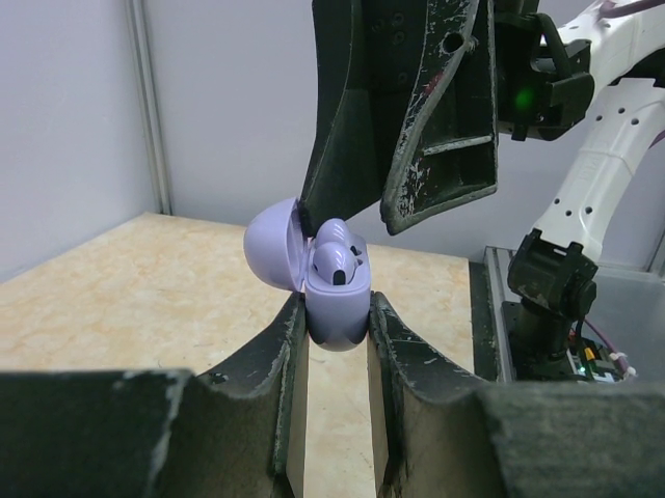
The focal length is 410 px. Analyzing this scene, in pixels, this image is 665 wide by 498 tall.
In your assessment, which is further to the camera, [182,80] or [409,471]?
[182,80]

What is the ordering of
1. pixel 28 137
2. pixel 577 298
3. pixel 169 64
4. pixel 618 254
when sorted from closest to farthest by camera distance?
pixel 577 298 < pixel 28 137 < pixel 618 254 < pixel 169 64

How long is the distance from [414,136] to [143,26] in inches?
34.07

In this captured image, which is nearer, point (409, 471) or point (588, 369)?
point (409, 471)

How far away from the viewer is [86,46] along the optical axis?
2.301 feet

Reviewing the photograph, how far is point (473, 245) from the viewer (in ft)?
2.662

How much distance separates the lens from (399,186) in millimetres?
138

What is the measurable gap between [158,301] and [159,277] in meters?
0.072

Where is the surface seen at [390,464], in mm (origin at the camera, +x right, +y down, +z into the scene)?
(11, 43, 81)

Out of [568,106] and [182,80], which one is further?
[182,80]

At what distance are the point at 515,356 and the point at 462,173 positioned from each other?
0.388m

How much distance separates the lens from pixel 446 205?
0.544 feet

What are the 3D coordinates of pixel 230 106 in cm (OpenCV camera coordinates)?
(-21.9, -29.1, 82.1)

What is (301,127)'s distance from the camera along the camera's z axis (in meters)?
0.800

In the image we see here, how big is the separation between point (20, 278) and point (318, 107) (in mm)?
679

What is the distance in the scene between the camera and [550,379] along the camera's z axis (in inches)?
18.27

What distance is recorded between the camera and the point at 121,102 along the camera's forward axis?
0.797 metres

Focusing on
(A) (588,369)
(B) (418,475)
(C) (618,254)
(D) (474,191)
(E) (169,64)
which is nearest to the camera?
(B) (418,475)

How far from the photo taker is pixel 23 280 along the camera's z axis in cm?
63.0

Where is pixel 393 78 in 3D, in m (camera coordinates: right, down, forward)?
(0.026, -0.081, 0.190)

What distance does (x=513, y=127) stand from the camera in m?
0.290

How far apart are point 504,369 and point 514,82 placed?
13.50 inches

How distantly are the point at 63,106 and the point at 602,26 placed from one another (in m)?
0.767
